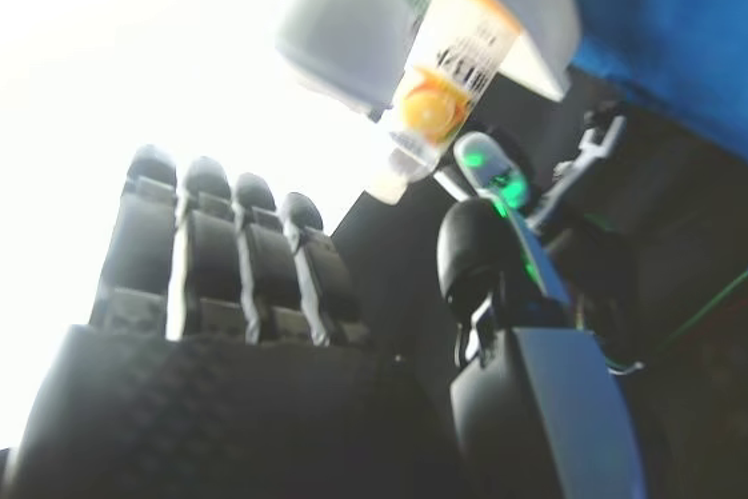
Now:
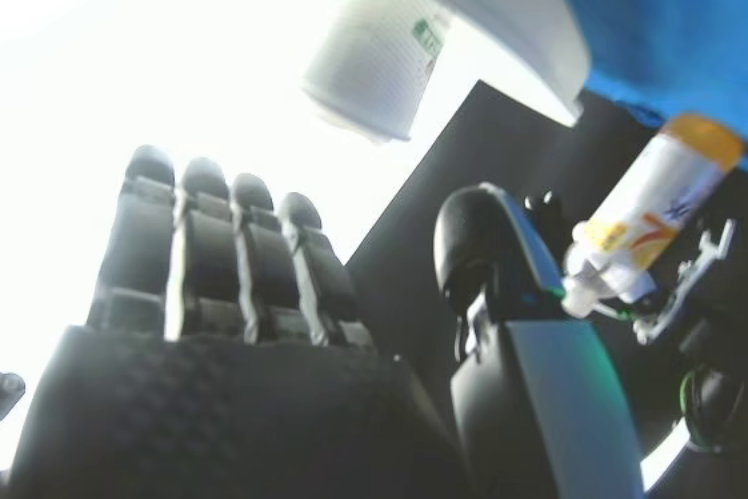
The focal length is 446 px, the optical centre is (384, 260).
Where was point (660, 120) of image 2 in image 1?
[646, 97]
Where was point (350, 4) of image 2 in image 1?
out of view
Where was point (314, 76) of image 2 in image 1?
[289, 33]
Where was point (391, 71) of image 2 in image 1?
[374, 29]
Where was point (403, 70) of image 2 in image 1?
[387, 28]
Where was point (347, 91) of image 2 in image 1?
[325, 49]
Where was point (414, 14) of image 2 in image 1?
out of view
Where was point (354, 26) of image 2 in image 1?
out of view
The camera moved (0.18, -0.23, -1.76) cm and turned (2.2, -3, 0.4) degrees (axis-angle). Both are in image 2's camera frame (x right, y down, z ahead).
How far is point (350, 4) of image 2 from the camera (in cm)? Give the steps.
In image 1: out of view, so can't triangulate
Depth ≈ 21.2 cm
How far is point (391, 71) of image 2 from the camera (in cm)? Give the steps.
In image 1: (374, 29)
Lens distortion: small
Corrected for the turn = (374, 29) rotated by (-2.2, 3, -0.4) degrees = (396, 50)
Disparity in y = 50 − 71 = -21 px
Pixels from centre = 50 − 260 = -210 px
Depth = (focal length × move down − pixels from centre × move ahead) / disparity = (446 × (-0.23) − (-210) × (-1.76)) / (-21) = (-102.58 − 369.6) / (-21) = -472.18 / (-21) = 22.5 cm
